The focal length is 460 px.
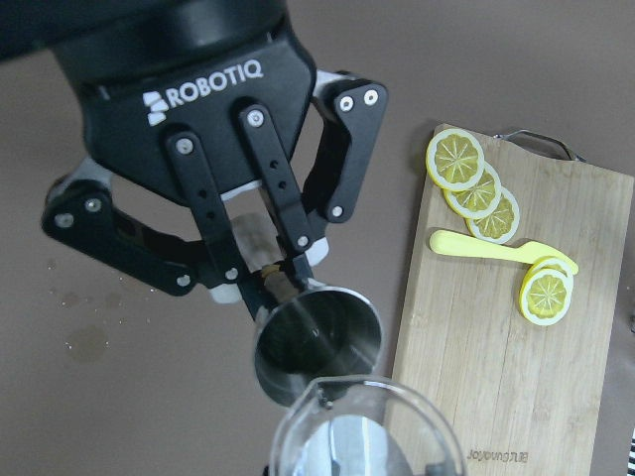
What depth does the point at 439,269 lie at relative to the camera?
42.6 cm

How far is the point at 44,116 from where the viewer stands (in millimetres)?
347

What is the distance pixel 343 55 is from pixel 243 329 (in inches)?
10.26

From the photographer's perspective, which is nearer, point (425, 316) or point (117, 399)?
point (117, 399)

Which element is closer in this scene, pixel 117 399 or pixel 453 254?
pixel 117 399

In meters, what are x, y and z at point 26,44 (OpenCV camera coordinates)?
(-0.060, -0.040, 0.094)

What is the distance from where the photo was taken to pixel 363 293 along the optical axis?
423mm

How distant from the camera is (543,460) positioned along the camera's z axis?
18.15 inches

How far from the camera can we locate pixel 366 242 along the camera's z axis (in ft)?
1.39

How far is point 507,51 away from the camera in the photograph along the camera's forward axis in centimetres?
46.5

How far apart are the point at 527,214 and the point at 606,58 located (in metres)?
0.21

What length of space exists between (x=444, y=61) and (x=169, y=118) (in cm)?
36.3

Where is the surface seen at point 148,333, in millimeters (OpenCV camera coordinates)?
(-137, 78, 370)

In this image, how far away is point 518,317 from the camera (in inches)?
17.75

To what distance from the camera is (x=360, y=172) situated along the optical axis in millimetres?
187

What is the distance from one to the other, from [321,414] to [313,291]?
0.04 m

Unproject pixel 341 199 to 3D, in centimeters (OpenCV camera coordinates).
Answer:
(1.0, -1.5, 19.0)

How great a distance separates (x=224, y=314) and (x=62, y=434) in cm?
15.1

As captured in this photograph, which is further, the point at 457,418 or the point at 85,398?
the point at 457,418

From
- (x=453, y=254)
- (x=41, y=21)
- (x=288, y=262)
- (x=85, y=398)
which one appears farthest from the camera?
(x=453, y=254)

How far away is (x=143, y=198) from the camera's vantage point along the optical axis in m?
0.37

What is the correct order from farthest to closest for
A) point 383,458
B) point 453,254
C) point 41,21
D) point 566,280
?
point 566,280 → point 453,254 → point 383,458 → point 41,21

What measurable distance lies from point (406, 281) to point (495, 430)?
6.76 inches
